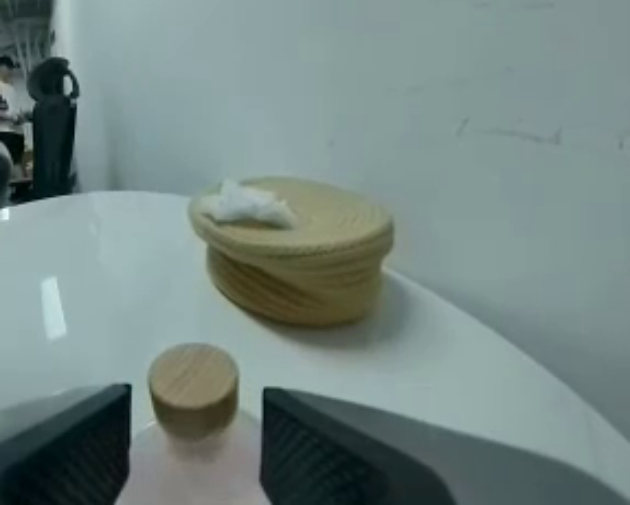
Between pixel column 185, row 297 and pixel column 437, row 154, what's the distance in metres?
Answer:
approximately 0.293 m
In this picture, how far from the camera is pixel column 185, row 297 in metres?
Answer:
approximately 0.325 m
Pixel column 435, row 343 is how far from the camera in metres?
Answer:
approximately 0.297 m
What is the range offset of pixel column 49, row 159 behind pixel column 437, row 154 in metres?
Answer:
approximately 0.606 m
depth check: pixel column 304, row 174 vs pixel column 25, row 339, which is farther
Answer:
pixel column 304, row 174
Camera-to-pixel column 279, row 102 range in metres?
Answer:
approximately 0.464 m
